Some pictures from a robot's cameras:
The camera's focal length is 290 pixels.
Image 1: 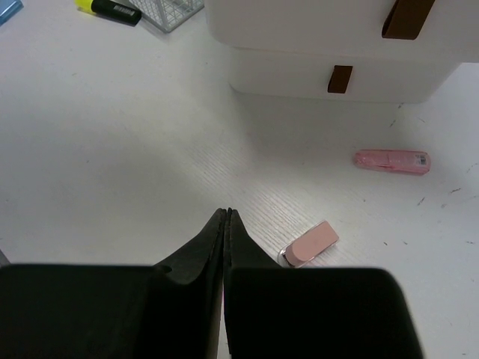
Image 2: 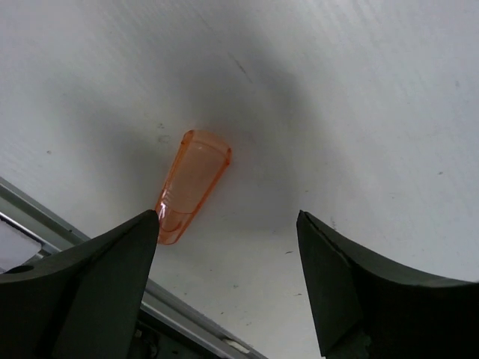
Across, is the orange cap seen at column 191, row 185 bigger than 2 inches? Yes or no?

no

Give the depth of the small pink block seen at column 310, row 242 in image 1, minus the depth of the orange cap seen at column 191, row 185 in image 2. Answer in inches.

4.6 inches

